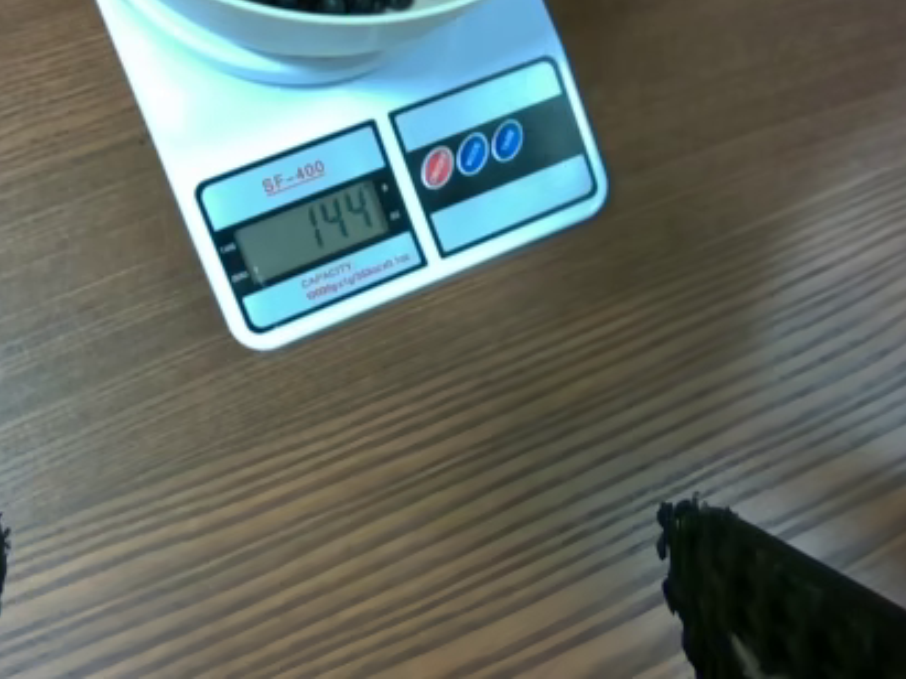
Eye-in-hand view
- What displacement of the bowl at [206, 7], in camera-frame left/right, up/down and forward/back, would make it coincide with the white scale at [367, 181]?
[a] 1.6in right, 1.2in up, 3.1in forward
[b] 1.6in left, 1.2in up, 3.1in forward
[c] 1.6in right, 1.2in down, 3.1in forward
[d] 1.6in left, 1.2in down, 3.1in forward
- c
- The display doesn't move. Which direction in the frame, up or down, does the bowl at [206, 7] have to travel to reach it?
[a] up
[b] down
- b
